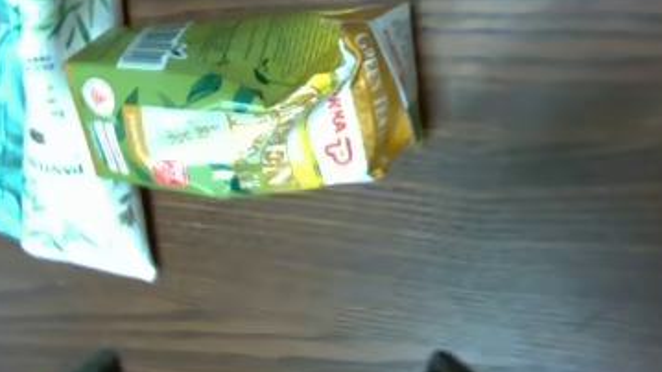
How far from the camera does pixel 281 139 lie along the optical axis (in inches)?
7.28

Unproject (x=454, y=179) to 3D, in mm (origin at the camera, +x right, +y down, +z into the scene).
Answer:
(46, -3, 233)

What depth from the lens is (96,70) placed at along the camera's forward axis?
0.21 meters

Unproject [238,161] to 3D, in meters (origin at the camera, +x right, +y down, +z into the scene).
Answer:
(-0.030, -0.008, 0.193)

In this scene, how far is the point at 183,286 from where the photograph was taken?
29.9 cm

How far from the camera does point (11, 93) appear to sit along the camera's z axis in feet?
0.88

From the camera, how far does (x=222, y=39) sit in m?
0.21

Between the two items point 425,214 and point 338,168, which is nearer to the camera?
point 338,168

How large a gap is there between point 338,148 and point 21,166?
18.8 cm

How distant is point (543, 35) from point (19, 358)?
35.7 centimetres

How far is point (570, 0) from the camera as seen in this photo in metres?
0.20

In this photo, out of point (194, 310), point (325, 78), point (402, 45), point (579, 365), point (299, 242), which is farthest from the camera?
point (194, 310)

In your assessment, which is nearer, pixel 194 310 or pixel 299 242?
pixel 299 242

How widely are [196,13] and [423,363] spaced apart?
7.03 inches

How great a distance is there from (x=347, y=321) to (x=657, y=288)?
11.9cm

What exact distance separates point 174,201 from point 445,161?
0.13m

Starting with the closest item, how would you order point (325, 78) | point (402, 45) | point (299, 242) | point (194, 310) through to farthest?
point (325, 78)
point (402, 45)
point (299, 242)
point (194, 310)

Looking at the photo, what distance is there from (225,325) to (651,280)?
0.18 metres

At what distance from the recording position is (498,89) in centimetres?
21.7

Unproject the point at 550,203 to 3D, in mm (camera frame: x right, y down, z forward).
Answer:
(78, 6, 224)

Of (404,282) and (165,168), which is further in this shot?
(404,282)

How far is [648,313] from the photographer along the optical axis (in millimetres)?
224

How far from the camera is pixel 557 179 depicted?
220 millimetres
